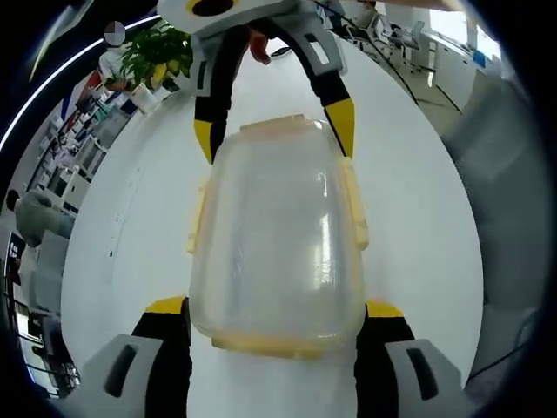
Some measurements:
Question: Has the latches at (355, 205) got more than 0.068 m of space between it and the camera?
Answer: yes

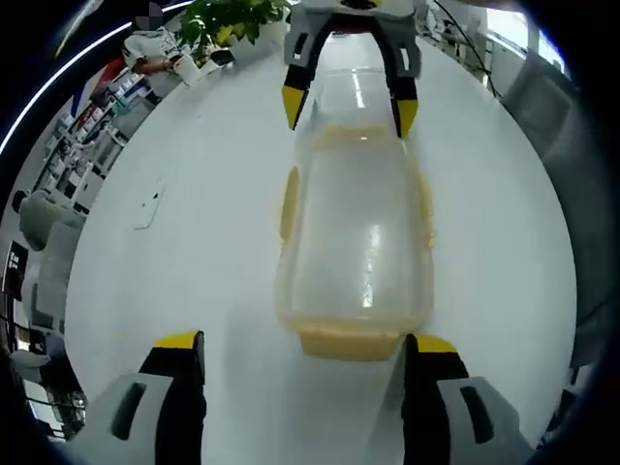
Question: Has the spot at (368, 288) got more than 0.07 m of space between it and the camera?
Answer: yes

